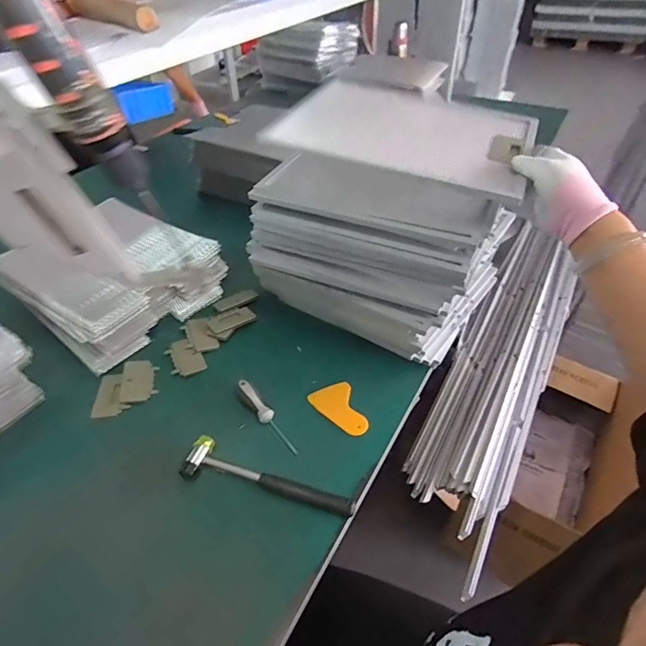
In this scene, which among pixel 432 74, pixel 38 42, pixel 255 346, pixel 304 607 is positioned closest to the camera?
pixel 38 42

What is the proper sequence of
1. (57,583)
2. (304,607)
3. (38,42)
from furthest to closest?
1. (57,583)
2. (304,607)
3. (38,42)

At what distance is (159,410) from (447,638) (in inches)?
21.48

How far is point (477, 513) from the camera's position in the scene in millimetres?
720

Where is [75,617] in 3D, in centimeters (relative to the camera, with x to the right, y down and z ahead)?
(-31.6, 37.5, 56.0)

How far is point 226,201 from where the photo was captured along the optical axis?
1.16 metres

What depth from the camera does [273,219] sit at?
671 mm

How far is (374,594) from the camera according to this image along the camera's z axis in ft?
2.02

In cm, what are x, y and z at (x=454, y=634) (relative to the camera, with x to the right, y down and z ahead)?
(9.2, 21.7, 30.5)

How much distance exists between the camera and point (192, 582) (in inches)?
25.37

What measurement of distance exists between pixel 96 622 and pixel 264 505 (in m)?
0.26

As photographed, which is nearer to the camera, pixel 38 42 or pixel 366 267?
pixel 38 42

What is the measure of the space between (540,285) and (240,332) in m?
0.74

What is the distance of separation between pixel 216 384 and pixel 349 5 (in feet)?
5.35

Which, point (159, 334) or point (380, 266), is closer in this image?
point (380, 266)

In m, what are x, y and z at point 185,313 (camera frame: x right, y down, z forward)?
(-0.265, -0.019, 0.849)

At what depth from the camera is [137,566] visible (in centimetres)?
62.8

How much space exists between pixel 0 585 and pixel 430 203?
69.7 cm

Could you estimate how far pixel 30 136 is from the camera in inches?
11.13

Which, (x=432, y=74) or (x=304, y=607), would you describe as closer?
(x=304, y=607)

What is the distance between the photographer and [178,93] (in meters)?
2.05

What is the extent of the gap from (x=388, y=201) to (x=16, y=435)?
0.63m

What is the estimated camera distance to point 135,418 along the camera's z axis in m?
0.70
